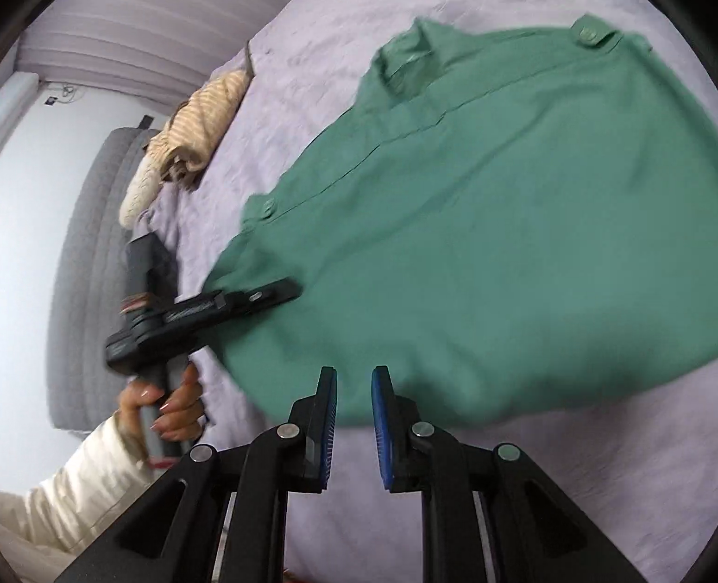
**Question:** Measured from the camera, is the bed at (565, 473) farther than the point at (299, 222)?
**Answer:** No.

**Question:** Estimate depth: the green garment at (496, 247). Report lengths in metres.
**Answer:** 0.147 metres.

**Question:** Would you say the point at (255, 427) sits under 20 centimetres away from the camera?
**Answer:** No.

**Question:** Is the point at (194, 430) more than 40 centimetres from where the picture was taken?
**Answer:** No.

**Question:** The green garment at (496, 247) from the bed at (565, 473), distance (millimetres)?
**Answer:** 141 millimetres.

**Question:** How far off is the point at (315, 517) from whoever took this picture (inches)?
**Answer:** 8.9 inches.

